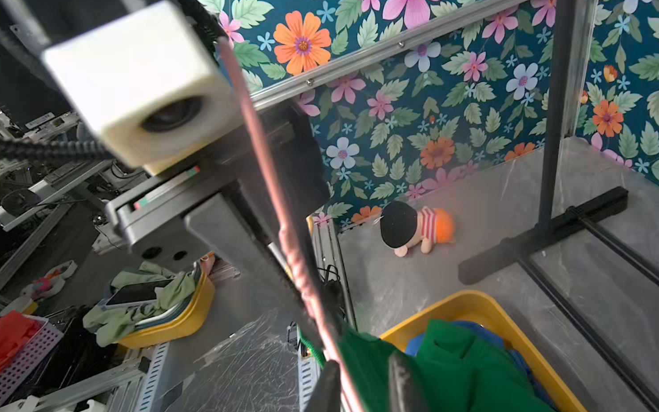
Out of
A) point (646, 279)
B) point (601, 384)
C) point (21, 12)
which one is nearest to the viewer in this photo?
point (21, 12)

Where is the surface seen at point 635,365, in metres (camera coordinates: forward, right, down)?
(0.415, 0.468, 0.228)

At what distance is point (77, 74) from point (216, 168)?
7.8 cm

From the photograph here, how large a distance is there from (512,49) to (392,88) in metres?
0.308

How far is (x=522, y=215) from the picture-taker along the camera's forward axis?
0.674m

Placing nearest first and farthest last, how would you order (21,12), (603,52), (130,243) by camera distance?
(21,12), (130,243), (603,52)

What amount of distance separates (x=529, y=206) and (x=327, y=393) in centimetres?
78.1

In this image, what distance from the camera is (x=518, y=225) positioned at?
66.0 centimetres

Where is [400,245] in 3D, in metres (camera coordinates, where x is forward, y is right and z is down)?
(0.697, 0.173, 0.087)

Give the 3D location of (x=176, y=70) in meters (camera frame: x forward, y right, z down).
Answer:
(0.071, -0.034, -0.029)

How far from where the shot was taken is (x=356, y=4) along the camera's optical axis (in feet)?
1.985

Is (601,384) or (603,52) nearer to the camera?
(601,384)

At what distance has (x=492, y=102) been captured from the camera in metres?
0.770

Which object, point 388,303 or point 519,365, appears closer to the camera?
point 519,365

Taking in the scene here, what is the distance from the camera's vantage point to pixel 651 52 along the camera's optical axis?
53.4cm

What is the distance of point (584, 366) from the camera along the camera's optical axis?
43.9 centimetres

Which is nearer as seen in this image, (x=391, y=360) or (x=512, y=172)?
(x=391, y=360)

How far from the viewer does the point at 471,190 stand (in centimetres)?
79.2

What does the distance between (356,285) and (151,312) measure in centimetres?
48.5

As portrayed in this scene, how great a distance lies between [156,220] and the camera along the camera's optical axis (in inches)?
5.45

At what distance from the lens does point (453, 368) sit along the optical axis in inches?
15.79

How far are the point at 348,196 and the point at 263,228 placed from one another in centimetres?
75.4

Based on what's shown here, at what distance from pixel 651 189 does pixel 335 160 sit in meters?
0.728
